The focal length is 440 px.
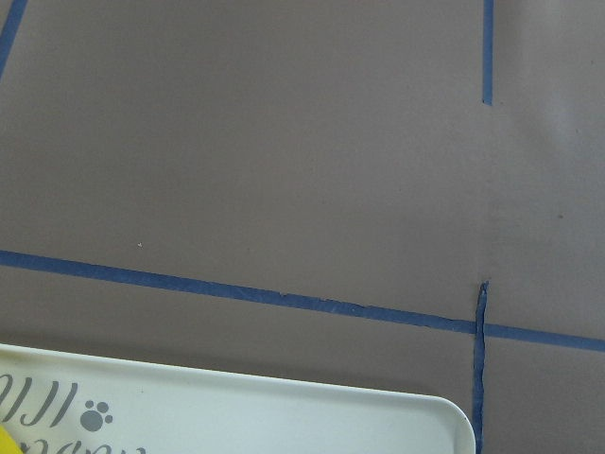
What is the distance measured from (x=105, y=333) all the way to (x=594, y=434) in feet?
1.292

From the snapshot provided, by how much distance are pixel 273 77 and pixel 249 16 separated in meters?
0.059

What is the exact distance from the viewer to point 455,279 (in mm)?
364

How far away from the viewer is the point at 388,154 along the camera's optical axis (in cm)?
37.7

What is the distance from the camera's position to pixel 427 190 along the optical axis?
377 millimetres

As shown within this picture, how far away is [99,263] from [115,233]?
0.078ft

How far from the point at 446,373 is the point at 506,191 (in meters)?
0.169

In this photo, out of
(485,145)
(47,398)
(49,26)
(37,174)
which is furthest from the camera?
(485,145)

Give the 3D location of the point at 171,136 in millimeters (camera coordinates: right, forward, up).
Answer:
(-102, 341, 72)

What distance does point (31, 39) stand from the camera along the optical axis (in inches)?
13.18

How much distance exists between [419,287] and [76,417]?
263 millimetres

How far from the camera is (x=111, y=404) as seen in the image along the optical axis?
0.291 metres

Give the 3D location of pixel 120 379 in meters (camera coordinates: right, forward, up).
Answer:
(-0.123, 0.295, -0.101)

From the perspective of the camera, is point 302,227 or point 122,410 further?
point 302,227

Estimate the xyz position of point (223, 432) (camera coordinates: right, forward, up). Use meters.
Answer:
(-0.054, 0.301, -0.139)

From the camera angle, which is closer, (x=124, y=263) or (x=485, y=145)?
(x=124, y=263)

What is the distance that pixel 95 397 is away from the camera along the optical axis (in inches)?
11.42

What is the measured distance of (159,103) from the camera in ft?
1.131

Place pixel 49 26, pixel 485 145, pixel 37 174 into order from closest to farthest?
1. pixel 37 174
2. pixel 49 26
3. pixel 485 145

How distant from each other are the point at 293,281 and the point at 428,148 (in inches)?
6.64

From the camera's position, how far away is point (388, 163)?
37.5 cm

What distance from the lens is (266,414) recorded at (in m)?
0.310
